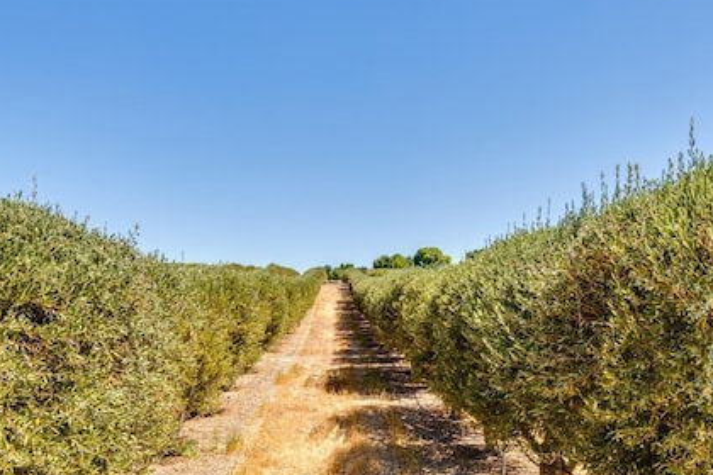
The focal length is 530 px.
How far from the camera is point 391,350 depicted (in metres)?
30.2

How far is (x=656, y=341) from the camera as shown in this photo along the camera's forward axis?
4.78 m

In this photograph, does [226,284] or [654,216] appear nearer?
[654,216]

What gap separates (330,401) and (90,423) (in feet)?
38.6

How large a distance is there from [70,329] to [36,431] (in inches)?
48.4

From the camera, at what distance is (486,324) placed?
818cm

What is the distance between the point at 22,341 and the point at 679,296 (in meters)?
6.68

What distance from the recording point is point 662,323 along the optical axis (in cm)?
480

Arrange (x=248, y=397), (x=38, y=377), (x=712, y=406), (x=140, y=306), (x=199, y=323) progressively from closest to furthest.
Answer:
(x=712, y=406) → (x=38, y=377) → (x=140, y=306) → (x=199, y=323) → (x=248, y=397)

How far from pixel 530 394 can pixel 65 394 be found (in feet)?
19.4

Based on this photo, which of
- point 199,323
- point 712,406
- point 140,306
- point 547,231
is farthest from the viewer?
point 199,323

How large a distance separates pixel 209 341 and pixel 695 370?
12.0 metres

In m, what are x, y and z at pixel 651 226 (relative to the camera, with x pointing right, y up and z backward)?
(3.11, 0.09, -5.72)

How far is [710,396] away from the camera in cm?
427

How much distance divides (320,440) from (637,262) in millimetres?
9709

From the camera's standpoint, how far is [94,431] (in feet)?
20.4

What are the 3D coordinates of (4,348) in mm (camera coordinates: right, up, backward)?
(-3467, -1102, -4950)

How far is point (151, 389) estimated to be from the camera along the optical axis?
8140 mm

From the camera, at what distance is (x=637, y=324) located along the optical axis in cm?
495

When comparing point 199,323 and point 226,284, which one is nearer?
point 199,323

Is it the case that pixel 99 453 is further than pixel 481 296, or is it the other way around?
pixel 481 296

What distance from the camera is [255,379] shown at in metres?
21.5

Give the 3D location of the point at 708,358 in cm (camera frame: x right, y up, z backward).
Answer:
(286, -101, -433)
